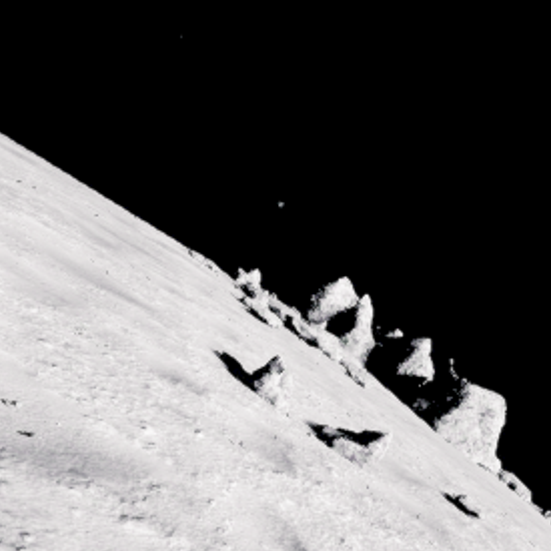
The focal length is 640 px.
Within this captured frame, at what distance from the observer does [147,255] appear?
11.3m

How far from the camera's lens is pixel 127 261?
371 inches

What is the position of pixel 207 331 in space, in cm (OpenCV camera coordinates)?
(-84, 79, 838)

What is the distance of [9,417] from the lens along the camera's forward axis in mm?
2942

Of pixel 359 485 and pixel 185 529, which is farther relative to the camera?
pixel 359 485

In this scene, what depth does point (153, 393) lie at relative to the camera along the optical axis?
14.9ft

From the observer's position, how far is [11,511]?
2.26m

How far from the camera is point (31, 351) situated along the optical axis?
390cm

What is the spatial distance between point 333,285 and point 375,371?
3991 mm

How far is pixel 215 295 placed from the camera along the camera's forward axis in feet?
40.8

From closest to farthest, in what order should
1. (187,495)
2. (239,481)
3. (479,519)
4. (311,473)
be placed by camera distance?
(187,495) < (239,481) < (311,473) < (479,519)

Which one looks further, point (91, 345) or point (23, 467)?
point (91, 345)

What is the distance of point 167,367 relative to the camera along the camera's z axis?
5.47m

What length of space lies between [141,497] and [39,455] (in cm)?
49

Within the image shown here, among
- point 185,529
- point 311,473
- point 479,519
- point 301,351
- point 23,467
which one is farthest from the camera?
point 301,351

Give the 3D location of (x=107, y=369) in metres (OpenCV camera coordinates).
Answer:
(-1.12, 0.67, 4.44)

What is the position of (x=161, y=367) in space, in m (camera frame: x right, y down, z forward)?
(-0.92, 0.80, 5.35)

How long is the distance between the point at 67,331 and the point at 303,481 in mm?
2028

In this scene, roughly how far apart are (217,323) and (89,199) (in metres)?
5.27

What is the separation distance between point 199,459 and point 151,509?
99 centimetres

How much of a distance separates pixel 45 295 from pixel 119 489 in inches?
106

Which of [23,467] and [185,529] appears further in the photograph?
[185,529]

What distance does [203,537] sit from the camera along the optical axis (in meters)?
2.90
